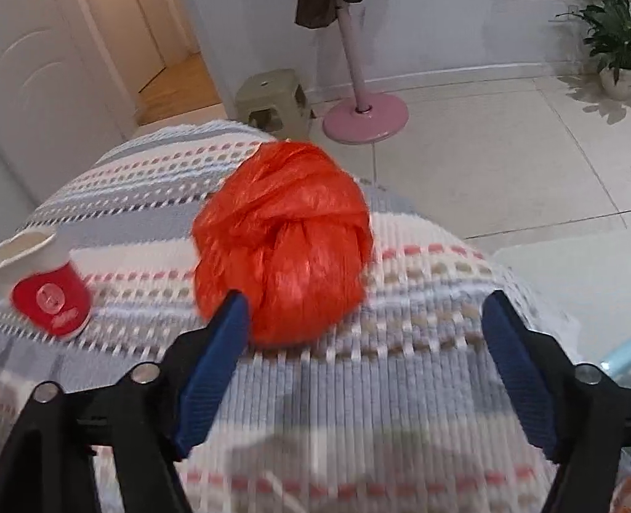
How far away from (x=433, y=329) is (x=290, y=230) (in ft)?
0.276

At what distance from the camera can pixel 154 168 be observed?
326 millimetres

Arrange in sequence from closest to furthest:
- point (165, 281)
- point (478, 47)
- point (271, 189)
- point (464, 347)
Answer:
point (464, 347) → point (271, 189) → point (165, 281) → point (478, 47)

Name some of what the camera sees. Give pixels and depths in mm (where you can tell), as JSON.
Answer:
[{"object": "cup", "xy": [44, 290]}, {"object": "knotted orange plastic bag", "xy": [284, 244], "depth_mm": 177}, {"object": "coat stand", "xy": [364, 105], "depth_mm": 1501}]

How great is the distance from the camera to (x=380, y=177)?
1.312 meters

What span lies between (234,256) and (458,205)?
3.611 ft

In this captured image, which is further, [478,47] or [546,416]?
[478,47]

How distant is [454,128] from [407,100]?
1.000ft

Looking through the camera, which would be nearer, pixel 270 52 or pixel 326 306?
pixel 326 306

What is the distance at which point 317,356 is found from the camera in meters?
0.187

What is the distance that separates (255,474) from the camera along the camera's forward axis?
16.0 centimetres

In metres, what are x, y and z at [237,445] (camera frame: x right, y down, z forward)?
(-0.041, 0.095, 0.170)

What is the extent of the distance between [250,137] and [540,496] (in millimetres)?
328

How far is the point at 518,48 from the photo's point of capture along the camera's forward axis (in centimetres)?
135.4

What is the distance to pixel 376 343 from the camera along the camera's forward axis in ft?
0.600

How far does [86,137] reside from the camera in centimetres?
173.8

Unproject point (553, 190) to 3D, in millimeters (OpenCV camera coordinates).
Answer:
(779, -199, 1059)

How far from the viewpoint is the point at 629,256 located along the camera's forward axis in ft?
1.503
